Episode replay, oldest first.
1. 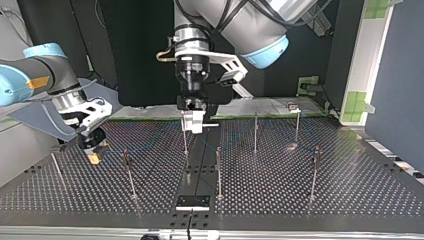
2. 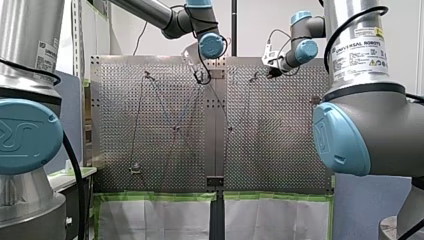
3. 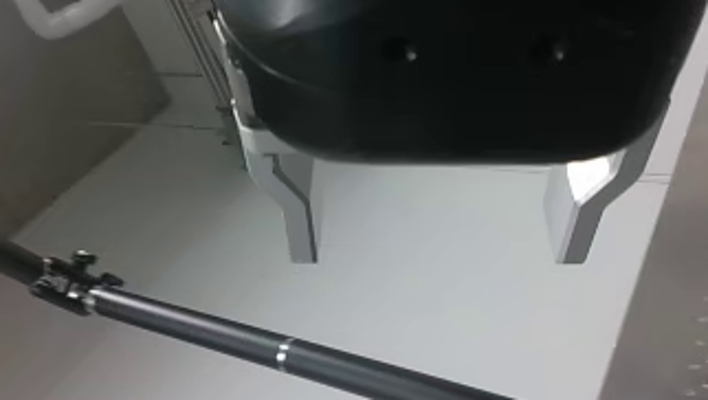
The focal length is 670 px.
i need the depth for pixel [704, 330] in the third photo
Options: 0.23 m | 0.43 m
0.43 m
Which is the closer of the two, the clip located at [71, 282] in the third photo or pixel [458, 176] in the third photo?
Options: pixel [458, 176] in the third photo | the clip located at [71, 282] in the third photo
the clip located at [71, 282] in the third photo
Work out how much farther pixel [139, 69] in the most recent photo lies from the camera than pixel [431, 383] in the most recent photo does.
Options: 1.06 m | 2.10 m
2.10 m
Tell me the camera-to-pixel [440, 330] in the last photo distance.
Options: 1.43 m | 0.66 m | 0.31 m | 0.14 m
1.43 m
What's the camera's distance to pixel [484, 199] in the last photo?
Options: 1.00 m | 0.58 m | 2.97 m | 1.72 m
1.72 m
